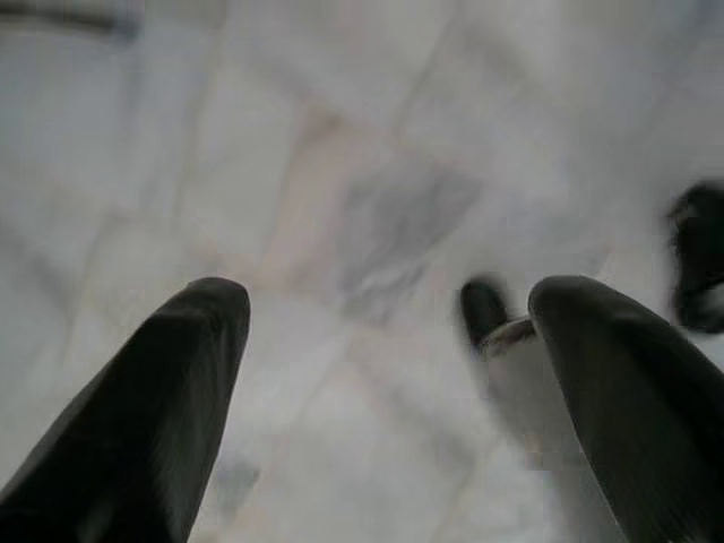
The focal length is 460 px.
What's the straight distance from the point at (190, 216) over to the point at (253, 442)?
Options: 36.3 cm | 7.5 cm | 16.5 cm | 3.4 cm
=> 36.3 cm
What's the straight distance from the point at (502, 502) over to the point at (277, 526)?
Options: 370.6 cm | 35.5 cm | 169.5 cm | 77.6 cm
=> 35.5 cm
What's the straight distance from the point at (500, 232) over to the point at (484, 170)?
Options: 12.9 cm | 5.7 cm | 8.6 cm
=> 8.6 cm
From where this photo was taken, how far away is the point at (105, 184)?
Options: 151.7 cm | 80.3 cm | 42.5 cm | 286.8 cm
=> 80.3 cm
Ranking the point at (484, 170) and the point at (253, 442) by distance from the camera, which comes out farther?
Options: the point at (484, 170) | the point at (253, 442)
=> the point at (253, 442)
Looking from the camera, how much further away is the point at (277, 526) than the point at (500, 232)?
Options: 10.8 cm | 1.4 cm | 2.8 cm | 5.5 cm
=> 10.8 cm
Report the depth value at the point at (502, 502).
Options: 110.2 cm | 67.2 cm
=> 67.2 cm
From the camera, how far is the point at (190, 216)?
Options: 36.9 cm | 68.8 cm | 128.5 cm
=> 68.8 cm
